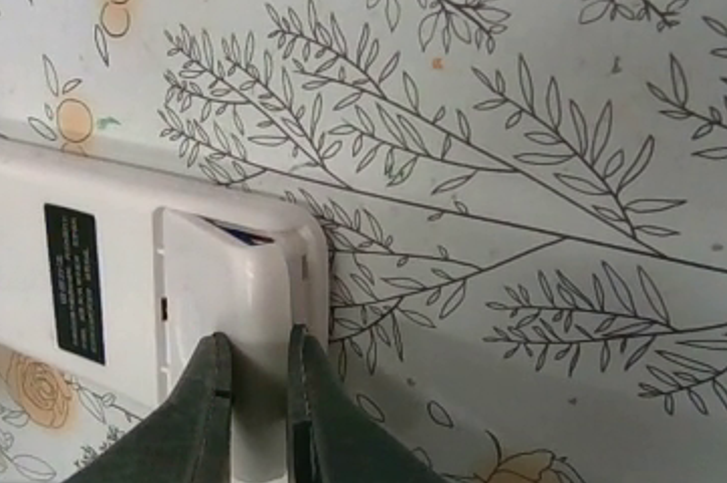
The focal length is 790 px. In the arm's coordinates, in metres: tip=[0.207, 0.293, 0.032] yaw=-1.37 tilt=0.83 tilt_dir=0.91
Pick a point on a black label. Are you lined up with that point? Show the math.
Black label: pixel (73, 230)
Where the gripper would land if lowered vertically: (325, 323)
Error right in the picture ≈ -0.054 m
Error up in the picture ≈ 0.016 m
Picture right, in the arm's axes = (cos(yaw), sin(yaw)) = (cos(-1.37), sin(-1.37)) = (0.199, -0.980)
Picture up, in the arm's axes = (-sin(yaw), cos(yaw)) = (0.980, 0.199)
Move = error right × picture right + error up × picture up = -0.054 × (0.199, -0.980) + 0.016 × (0.980, 0.199) = (0.005, 0.056) m
Target = tip + move = (0.207, 0.293) + (0.005, 0.056) = (0.212, 0.349) m
Distance to move = √(0.005² + 0.056²) = 0.056 m
Lined up (within 0.02 m)? 0.056 ≥ 0.02, so no
